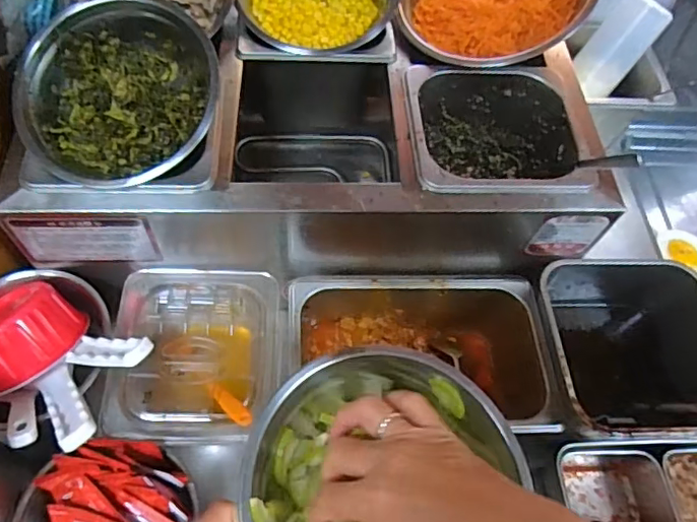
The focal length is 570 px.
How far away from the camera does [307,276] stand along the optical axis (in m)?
0.613

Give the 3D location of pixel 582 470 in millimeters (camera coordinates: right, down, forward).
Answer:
(248, 222, 634)

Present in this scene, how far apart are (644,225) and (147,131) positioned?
67.5 centimetres

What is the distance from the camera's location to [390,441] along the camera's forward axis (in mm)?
348

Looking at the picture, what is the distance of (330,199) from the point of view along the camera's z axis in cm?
51.4

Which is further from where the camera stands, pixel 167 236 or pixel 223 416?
pixel 167 236

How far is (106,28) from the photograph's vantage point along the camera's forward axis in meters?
0.531

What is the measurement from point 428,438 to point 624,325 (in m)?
0.450

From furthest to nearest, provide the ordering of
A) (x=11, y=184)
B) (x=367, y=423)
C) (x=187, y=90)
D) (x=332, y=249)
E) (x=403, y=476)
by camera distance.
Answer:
(x=332, y=249)
(x=187, y=90)
(x=11, y=184)
(x=367, y=423)
(x=403, y=476)

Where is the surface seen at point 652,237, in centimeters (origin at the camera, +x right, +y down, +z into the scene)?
(42.3, -3.4, 81.8)

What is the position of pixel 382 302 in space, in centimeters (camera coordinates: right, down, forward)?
(3.6, 4.4, 62.5)

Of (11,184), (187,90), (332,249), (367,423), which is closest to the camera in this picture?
(367,423)

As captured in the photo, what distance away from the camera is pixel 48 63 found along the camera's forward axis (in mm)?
512

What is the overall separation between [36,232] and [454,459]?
41.0cm

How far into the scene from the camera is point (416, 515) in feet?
1.014

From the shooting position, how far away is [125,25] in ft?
1.757

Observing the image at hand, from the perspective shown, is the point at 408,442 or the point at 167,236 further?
the point at 167,236

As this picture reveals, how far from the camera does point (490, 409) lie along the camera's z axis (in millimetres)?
405

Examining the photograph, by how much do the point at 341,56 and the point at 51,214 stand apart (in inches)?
13.35

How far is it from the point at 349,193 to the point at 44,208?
268mm

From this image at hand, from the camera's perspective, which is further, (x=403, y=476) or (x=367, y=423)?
(x=367, y=423)

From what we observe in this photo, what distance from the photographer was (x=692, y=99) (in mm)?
1012

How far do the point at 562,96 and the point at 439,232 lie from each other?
189mm
